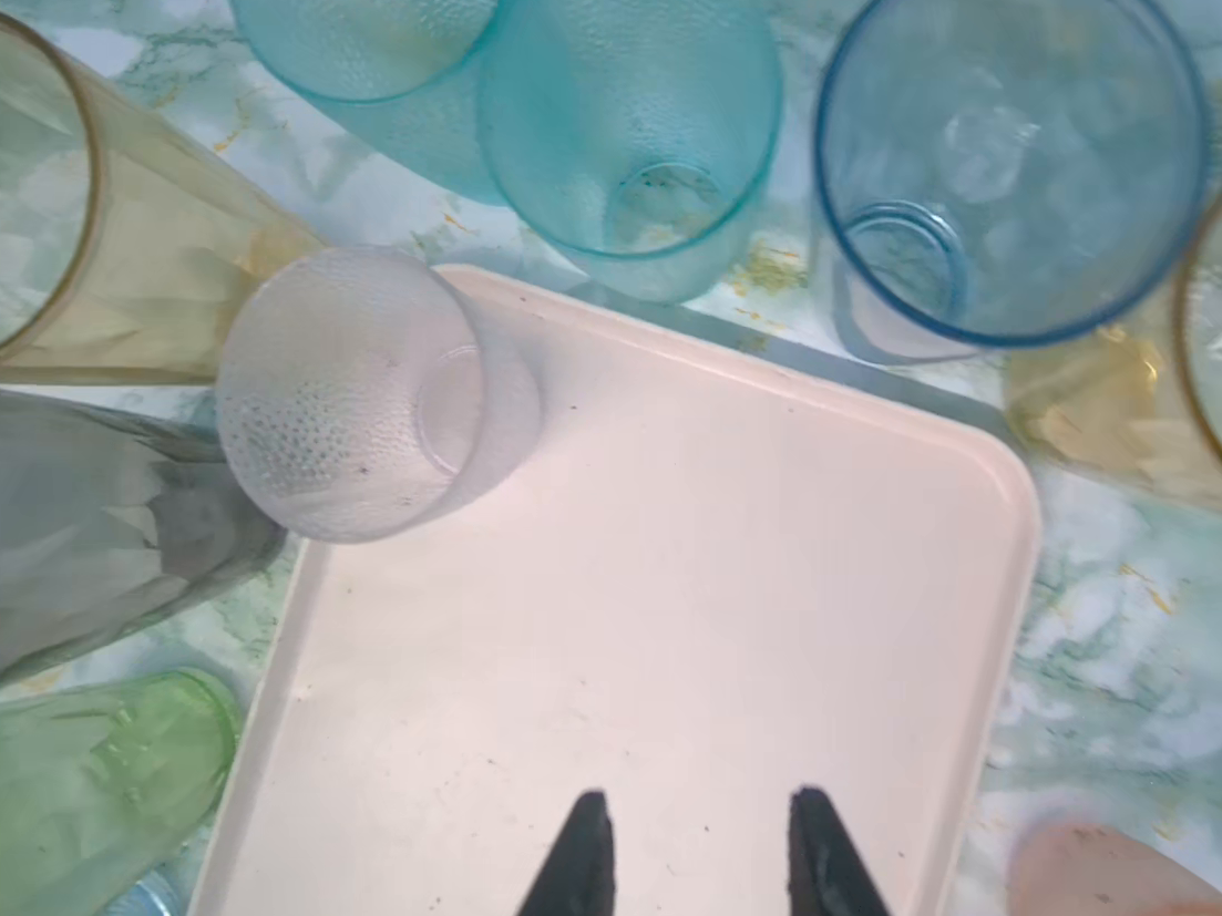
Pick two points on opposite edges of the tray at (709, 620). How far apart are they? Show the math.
Actual size ≈ 27.1 cm
Edge pixels: (270, 665), (950, 874)
Size in the image = sqrt((950 - 270)^2 + (874 - 665)^2) = 711 px
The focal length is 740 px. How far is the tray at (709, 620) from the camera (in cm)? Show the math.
Distance = focal length * actual size / size in the image = 740 * 27.1 / 711 = 28.2 cm
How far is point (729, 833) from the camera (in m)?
0.286
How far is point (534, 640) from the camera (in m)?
0.294
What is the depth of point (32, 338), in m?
0.171
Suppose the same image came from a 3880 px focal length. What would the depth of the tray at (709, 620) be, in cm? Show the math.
Distance = focal length * actual size / size in the image = 3880 * 27.1 / 711 = 147.9 cm
